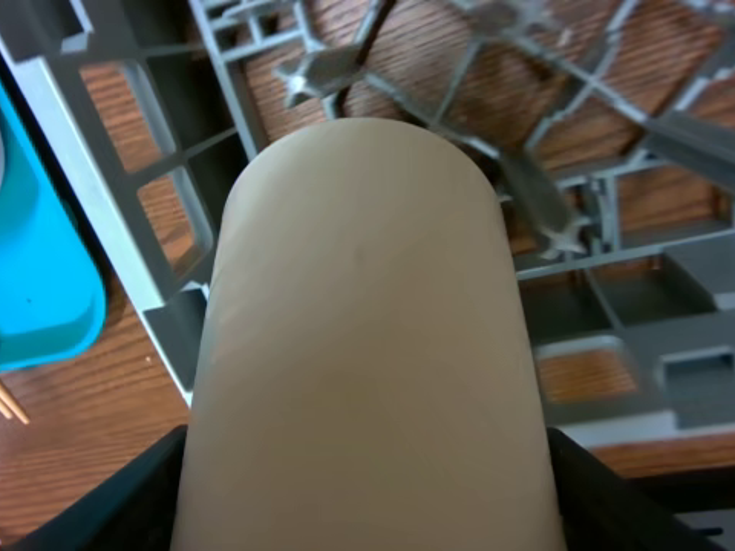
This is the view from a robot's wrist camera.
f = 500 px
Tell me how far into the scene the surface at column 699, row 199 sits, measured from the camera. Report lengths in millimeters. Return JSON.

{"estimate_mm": 199}

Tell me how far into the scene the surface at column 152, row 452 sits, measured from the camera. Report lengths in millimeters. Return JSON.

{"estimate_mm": 81}

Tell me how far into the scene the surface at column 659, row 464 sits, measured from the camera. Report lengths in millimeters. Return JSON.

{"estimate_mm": 259}

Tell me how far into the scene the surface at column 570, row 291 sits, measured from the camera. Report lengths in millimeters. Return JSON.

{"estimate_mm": 200}

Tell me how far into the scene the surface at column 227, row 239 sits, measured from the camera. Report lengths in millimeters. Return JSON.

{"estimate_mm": 98}

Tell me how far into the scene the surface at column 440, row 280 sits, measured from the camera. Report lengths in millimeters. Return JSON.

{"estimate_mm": 82}

